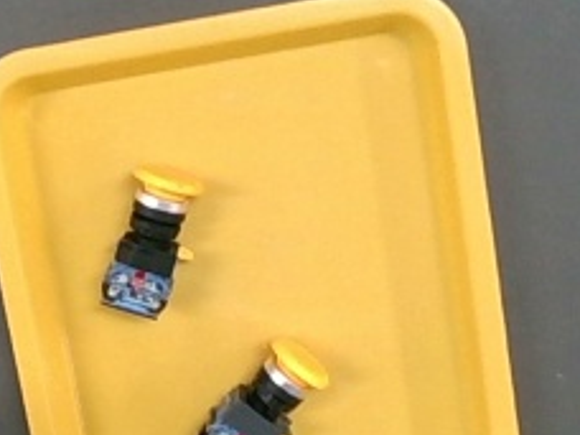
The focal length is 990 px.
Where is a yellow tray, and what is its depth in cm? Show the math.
Location: (321, 113)
Edge pixels: (16, 354), (498, 273)
Apparent span = √((498 − 16)² + (354 − 273)²) = 489 px
Physical span ≈ 26.1 cm
Distance = focal length × physical span / apparent span = 990 × 26.1 / 489 = 52.8 cm
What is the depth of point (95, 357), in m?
0.567
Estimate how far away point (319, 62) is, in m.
0.536
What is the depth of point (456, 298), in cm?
54.3
